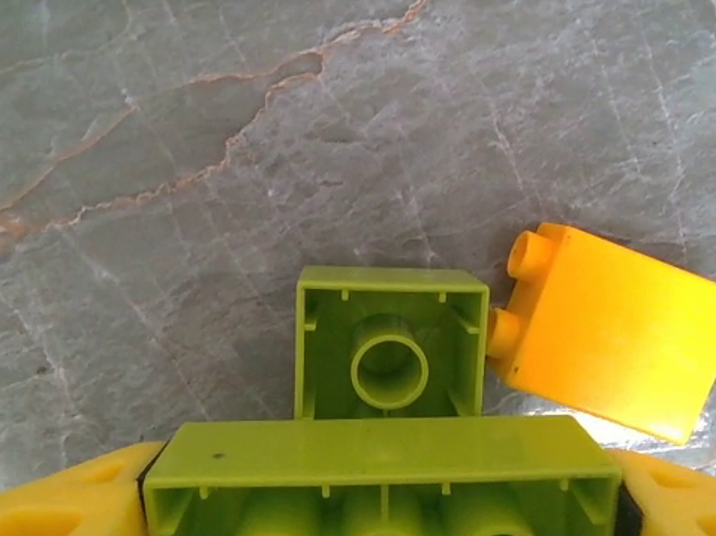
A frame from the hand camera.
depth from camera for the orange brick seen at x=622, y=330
10.6 cm or so.
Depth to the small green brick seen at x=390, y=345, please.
Depth: 10.5 cm.
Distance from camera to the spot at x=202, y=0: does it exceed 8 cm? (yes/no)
yes
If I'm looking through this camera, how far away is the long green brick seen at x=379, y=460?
7.9 cm, roughly.
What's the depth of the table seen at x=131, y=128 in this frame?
That's 11.4 cm.
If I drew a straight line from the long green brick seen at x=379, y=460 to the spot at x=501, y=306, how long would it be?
About 5.3 cm apart.
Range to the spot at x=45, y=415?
It's about 12.1 cm away.
